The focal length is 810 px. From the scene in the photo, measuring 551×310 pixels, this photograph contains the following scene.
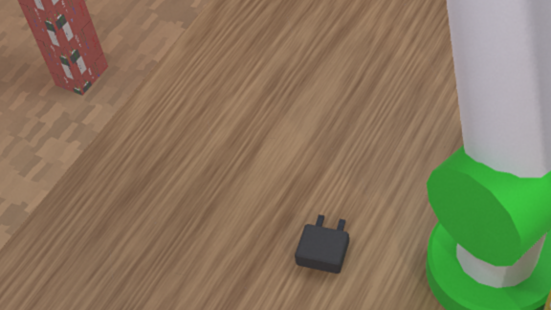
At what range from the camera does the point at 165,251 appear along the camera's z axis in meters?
0.821

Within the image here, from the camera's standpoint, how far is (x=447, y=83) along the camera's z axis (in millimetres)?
929

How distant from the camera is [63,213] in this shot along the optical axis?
0.862 m

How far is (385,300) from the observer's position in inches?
30.00

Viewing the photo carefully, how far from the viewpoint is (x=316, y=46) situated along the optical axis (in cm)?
98.5

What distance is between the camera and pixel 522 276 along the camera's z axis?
71.5cm

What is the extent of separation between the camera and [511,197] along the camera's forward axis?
0.596 m

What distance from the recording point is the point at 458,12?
53.2 centimetres

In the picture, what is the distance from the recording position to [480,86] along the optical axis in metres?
0.559
